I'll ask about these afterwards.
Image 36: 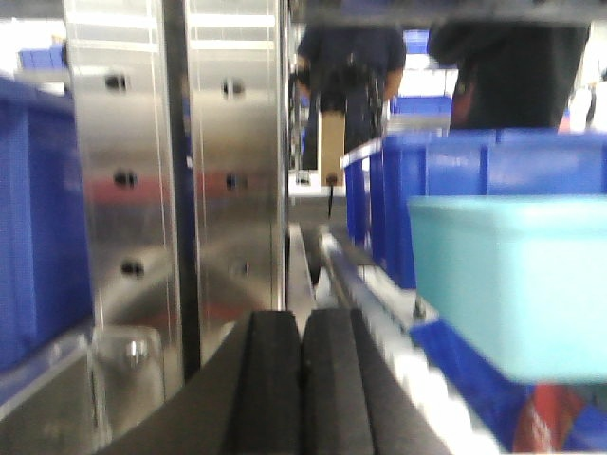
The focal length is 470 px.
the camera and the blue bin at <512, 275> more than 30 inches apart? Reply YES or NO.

NO

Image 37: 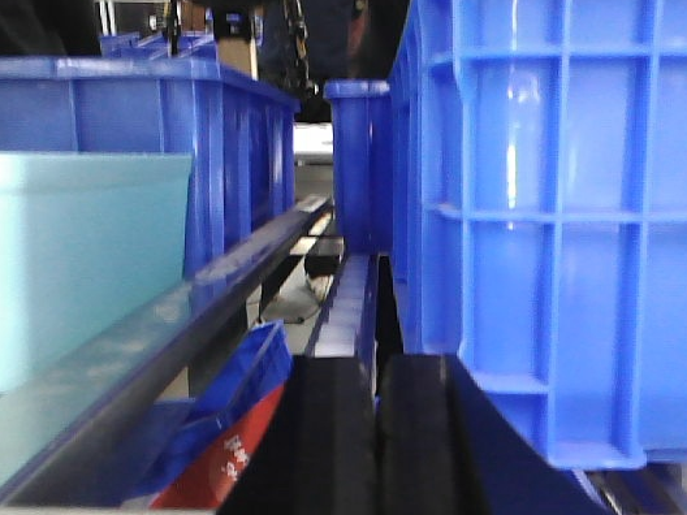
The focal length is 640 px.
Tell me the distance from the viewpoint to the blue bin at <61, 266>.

12.4 inches

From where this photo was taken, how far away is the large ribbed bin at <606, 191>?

8.7 inches

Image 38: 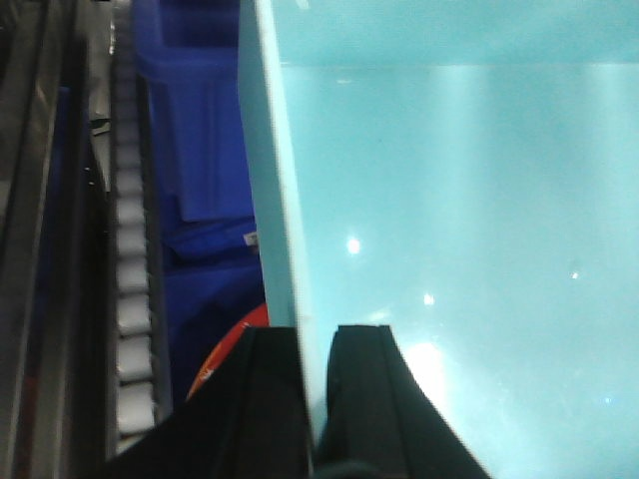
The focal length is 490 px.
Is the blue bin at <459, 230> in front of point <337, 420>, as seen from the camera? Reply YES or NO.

NO

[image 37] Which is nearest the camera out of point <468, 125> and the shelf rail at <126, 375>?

point <468, 125>

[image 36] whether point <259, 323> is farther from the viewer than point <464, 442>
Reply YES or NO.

NO

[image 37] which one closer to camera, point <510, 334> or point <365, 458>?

point <365, 458>

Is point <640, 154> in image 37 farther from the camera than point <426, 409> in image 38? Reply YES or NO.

YES

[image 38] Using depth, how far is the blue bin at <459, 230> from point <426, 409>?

6.2 inches

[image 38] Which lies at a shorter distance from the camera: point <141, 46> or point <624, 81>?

point <624, 81>

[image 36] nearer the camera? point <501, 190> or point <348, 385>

point <348, 385>

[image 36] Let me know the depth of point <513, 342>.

11.2 inches

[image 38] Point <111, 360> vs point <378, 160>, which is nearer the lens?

point <378, 160>

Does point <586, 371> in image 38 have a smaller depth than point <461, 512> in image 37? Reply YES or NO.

NO

